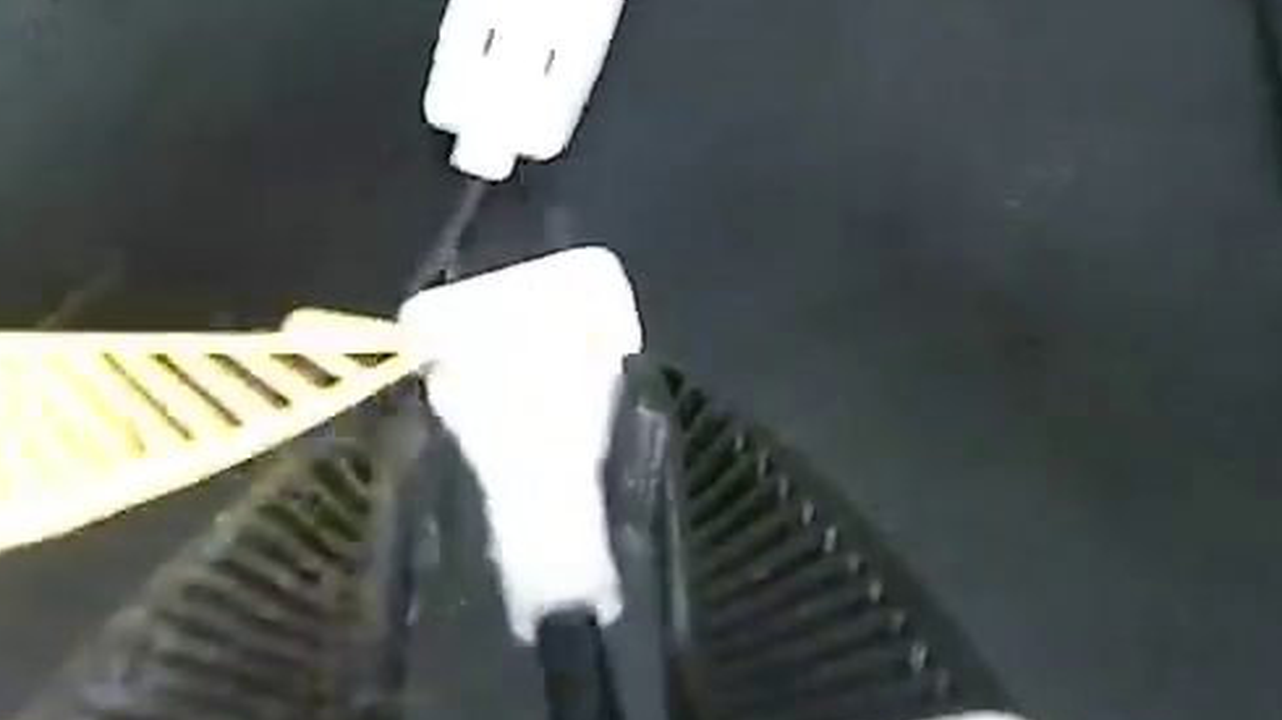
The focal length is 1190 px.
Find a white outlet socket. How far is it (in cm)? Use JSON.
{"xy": [542, 11], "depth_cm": 22.8}
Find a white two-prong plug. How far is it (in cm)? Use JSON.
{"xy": [529, 352], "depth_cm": 12.7}
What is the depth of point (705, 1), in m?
0.246
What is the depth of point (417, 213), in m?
0.253
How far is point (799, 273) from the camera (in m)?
0.261
